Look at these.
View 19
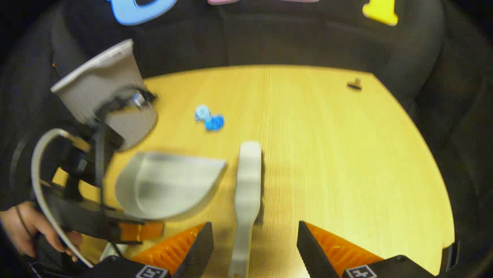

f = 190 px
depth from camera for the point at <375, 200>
roughly 0.226 m
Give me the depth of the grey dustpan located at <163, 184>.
roughly 0.284 m
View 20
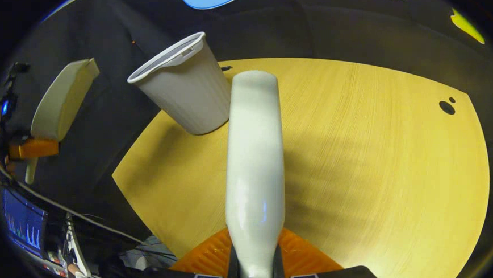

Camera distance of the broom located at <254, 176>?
roughly 0.104 m
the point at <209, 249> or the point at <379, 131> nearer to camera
the point at <209, 249>
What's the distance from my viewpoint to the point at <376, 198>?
roughly 0.197 m
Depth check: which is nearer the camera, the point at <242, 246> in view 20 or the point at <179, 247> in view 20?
the point at <242, 246> in view 20
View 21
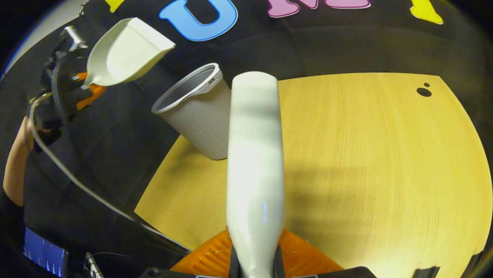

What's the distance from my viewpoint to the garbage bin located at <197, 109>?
roughly 0.426 m
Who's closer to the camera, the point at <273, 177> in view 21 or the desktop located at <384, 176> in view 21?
the point at <273, 177> in view 21
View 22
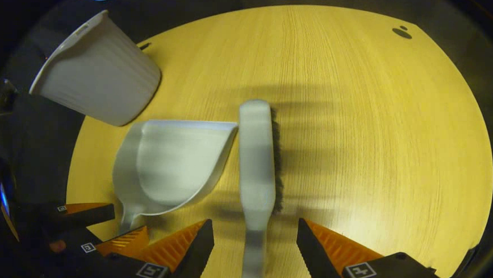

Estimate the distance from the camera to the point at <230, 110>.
roughly 0.232 m
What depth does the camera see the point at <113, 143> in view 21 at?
roughly 0.717 m
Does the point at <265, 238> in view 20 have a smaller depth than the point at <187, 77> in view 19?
yes
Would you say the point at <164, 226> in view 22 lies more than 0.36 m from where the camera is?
no
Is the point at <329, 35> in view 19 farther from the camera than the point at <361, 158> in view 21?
yes
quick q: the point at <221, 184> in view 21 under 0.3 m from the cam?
no
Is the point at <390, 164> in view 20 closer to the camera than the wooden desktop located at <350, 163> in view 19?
yes
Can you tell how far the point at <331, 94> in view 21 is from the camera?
roughly 0.527 m
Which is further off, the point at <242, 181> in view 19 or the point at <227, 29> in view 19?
the point at <227, 29> in view 19
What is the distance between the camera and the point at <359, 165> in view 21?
roughly 0.332 m
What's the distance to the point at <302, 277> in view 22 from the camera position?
roughly 0.137 m
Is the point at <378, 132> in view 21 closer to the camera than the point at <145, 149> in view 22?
no
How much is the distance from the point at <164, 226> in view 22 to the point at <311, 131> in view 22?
roughly 0.232 m
